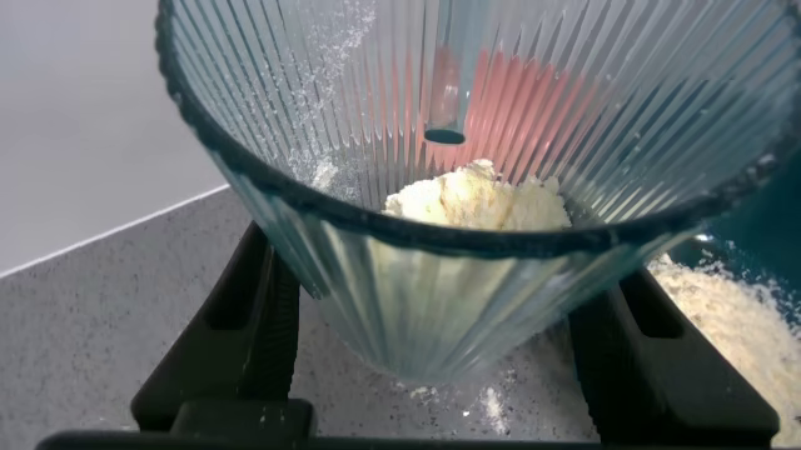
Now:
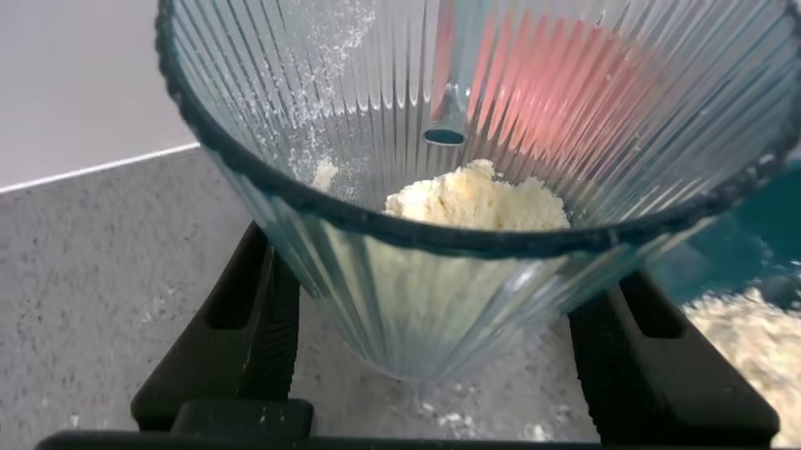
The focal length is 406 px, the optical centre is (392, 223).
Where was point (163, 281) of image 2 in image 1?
[181, 314]
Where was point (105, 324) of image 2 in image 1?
[140, 354]
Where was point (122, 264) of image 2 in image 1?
[147, 305]
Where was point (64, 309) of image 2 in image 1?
[106, 347]
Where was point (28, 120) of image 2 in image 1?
[61, 200]
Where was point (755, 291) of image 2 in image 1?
[664, 255]
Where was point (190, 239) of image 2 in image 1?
[199, 277]
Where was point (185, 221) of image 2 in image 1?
[194, 263]
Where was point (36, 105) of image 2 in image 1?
[66, 188]
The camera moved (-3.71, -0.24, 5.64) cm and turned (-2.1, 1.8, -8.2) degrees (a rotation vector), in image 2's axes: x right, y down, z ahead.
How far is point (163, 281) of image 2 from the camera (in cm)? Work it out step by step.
Same point in image 1: (181, 314)
Lens distortion: small
Corrected for the turn = (181, 314) rotated by (2.1, -1.8, 8.2) degrees = (156, 268)
Shift in y = 268 - 281 = -13 px
Pixels from centre = 268 - 223 = 45 px
Depth = (focal length * move down - pixels from centre * move ahead) / shift = (406 * (-0.24) - 45 * 5.64) / (-13) = (-97.44 - 253.8) / (-13) = -351.24 / (-13) = 27.0 cm
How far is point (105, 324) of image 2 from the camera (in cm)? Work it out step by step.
Same point in image 1: (140, 354)
Lens distortion: small
Corrected for the turn = (140, 354) rotated by (2.1, -1.8, 8.2) degrees = (109, 302)
Shift in y = 302 - 324 = -22 px
Pixels from centre = 302 - 223 = 79 px
Depth = (focal length * move down - pixels from centre * move ahead) / shift = (406 * (-0.24) - 79 * 5.64) / (-22) = (-97.44 - 445.56) / (-22) = -543 / (-22) = 24.7 cm
